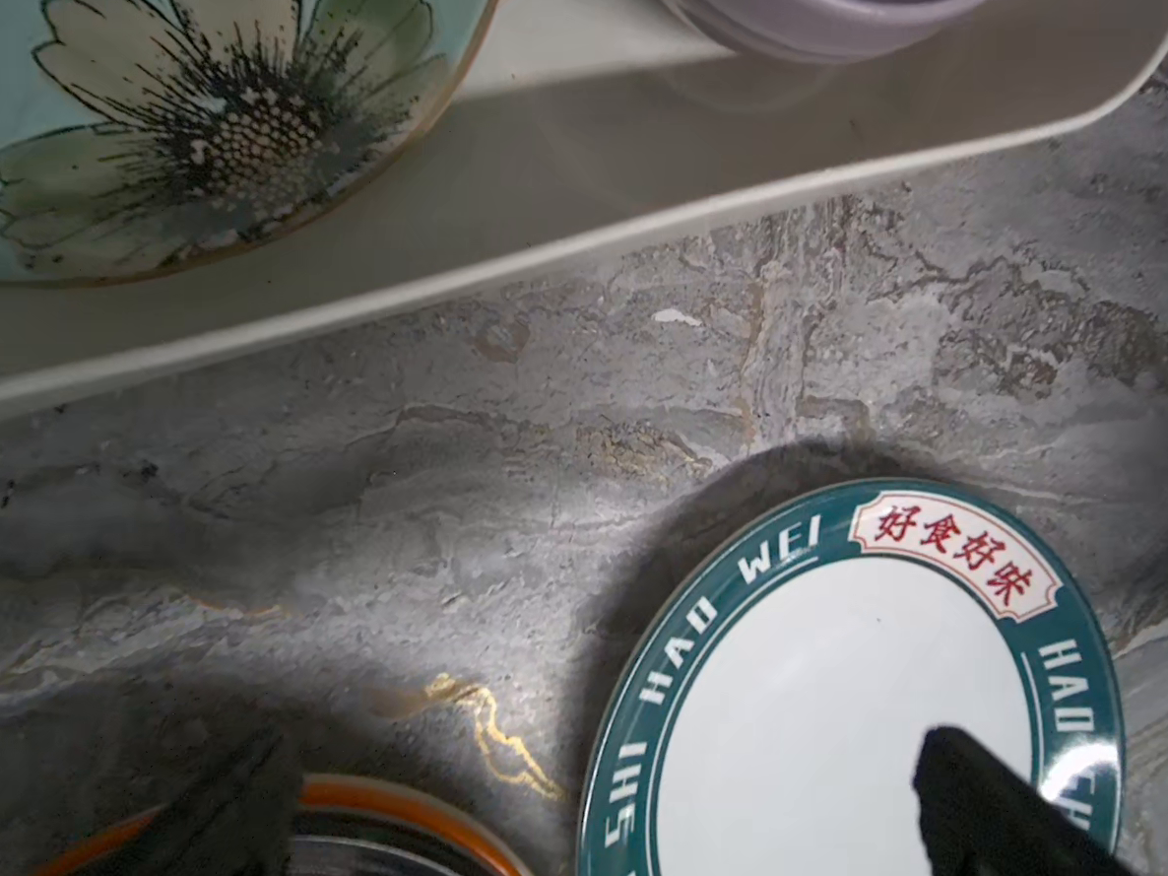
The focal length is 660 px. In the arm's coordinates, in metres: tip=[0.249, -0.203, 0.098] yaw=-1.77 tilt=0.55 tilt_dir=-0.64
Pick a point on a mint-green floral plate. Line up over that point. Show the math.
Mint-green floral plate: at (38, 58)
Going straight down, the gripper lands at: (526, 609)
Error right in the image ≈ -0.110 m
Error up in the image ≈ 0.125 m
Image right, in the arm's axes = (cos(yaw), sin(yaw)) = (cos(-1.77), sin(-1.77)) = (-0.198, -0.980)
Image up, in the arm's axes = (-sin(yaw), cos(yaw)) = (0.980, -0.198)
Move = error right × image right + error up × image up = -0.110 × (-0.198, -0.980) + 0.125 × (0.980, -0.198) = (0.144, 0.083) m
New position = tip + move = (0.249, -0.203) + (0.144, 0.083) = (0.393, -0.120) m
Distance to move = √(0.144² + 0.083²) = 0.166 m
Lined up before moving (within 0.02 m)? 0.166 ≥ 0.02, so no
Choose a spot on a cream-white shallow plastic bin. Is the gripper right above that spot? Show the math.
Cream-white shallow plastic bin: at (616, 137)
Going straight down, the gripper lands at: (526, 609)
Error right in the image ≈ 0.025 m
Error up in the image ≈ 0.121 m
Image right, in the arm's axes = (cos(yaw), sin(yaw)) = (cos(-1.77), sin(-1.77)) = (-0.198, -0.980)
Image up, in the arm's axes = (-sin(yaw), cos(yaw)) = (0.980, -0.198)
Move = error right × image right + error up × image up = 0.025 × (-0.198, -0.980) + 0.121 × (0.980, -0.198) = (0.114, -0.048) m
New position = tip + move = (0.249, -0.203) + (0.114, -0.048) = (0.363, -0.251) m
Distance to move = √(0.114² + (-0.048)²) = 0.124 m
Lined up (within 0.02 m)? 0.124 ≥ 0.02, so no
